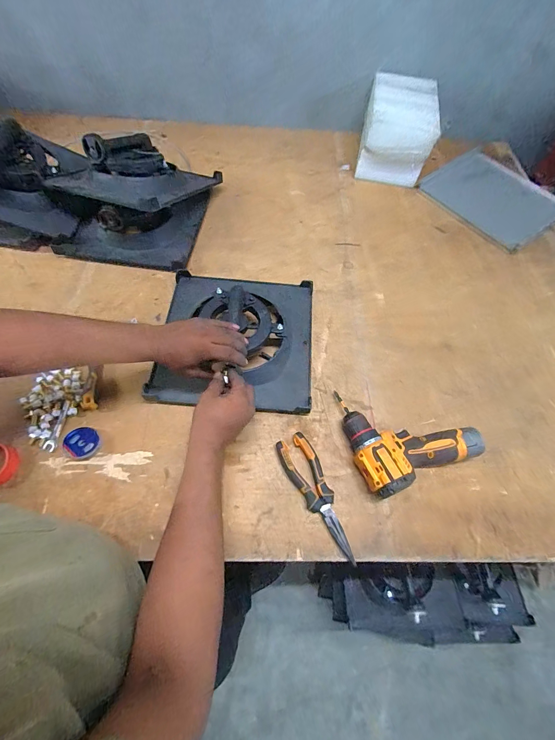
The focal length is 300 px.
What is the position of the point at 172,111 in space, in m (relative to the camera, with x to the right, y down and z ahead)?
(-0.373, -0.922, 1.087)

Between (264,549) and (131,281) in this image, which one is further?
(131,281)

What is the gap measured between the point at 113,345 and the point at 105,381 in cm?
17.5

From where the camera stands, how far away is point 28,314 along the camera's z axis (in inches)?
14.23

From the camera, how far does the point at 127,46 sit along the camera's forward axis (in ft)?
3.147

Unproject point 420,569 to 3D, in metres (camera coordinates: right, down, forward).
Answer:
(0.364, 0.508, 0.775)

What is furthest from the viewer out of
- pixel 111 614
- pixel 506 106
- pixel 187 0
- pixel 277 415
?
pixel 506 106

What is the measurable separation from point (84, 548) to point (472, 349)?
73.3 cm

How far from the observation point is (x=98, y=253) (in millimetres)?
699

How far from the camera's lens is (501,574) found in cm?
83.0

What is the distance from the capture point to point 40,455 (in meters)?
0.504

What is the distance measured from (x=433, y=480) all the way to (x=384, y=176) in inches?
32.04

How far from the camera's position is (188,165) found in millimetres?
881

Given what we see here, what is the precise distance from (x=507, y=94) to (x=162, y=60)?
42.17 inches

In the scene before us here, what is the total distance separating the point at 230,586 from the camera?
3.007 ft

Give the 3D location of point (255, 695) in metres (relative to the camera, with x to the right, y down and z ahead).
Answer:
(-0.070, 1.054, 0.988)

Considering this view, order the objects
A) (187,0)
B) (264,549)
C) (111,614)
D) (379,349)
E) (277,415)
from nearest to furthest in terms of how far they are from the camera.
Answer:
(111,614), (264,549), (277,415), (379,349), (187,0)

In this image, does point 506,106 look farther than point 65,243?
Yes

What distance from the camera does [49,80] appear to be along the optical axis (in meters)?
1.069

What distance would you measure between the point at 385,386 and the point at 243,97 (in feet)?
3.581

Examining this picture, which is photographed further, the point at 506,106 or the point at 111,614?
the point at 506,106

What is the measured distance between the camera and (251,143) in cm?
96.4

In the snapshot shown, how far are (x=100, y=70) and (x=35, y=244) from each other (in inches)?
32.06
